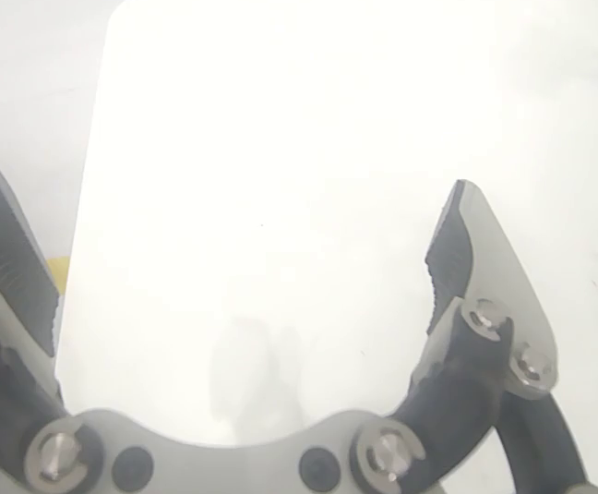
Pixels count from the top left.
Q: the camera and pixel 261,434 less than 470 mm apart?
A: yep
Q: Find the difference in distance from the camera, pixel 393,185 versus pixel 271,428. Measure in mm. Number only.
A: 53
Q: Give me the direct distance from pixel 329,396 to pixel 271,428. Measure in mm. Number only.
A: 32
